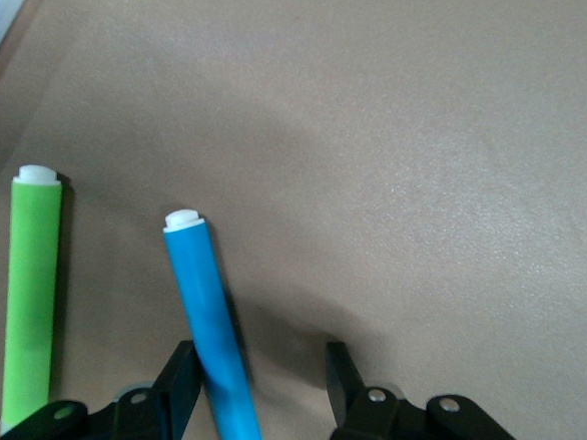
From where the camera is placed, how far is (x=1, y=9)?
0.436 feet

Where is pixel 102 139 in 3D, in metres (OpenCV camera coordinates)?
(-0.070, -0.030, 0.141)

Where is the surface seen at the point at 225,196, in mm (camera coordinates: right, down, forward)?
(-25, -8, 143)

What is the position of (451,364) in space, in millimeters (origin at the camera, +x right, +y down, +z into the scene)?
(60, 55, 148)

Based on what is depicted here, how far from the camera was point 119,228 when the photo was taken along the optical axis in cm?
14.5

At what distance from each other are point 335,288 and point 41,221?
4.24 inches

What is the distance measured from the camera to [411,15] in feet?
0.44

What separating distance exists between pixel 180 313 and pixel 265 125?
0.254 feet

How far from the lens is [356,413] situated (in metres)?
0.10

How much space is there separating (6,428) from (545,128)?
0.734 ft

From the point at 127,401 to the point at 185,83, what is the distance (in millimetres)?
106

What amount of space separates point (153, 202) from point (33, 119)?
5.4 centimetres

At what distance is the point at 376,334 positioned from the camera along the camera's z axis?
14.8cm

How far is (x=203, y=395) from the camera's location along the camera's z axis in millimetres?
151

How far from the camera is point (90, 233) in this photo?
145 millimetres

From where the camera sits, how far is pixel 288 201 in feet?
0.47

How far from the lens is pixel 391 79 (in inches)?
5.39

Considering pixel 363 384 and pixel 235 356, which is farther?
pixel 235 356

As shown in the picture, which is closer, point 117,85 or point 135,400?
point 135,400

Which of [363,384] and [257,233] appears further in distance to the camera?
[257,233]

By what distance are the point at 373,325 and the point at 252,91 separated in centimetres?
9.7
